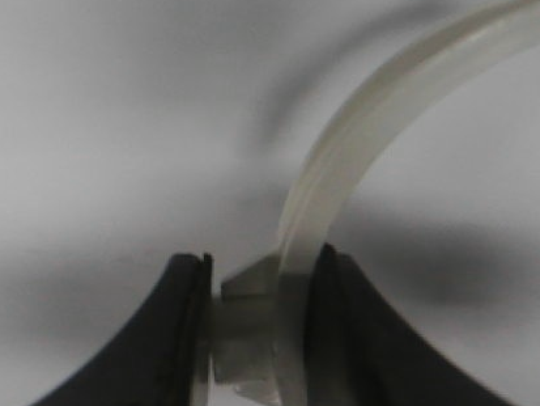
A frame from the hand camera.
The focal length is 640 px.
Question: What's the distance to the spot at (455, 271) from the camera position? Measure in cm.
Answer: 18.6

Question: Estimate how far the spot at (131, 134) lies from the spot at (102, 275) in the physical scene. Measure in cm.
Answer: 3.9

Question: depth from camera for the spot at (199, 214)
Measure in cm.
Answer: 17.3

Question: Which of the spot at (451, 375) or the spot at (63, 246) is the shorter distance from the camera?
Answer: spot at (451, 375)

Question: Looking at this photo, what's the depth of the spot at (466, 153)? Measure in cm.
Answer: 18.0

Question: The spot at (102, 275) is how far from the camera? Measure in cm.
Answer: 17.3

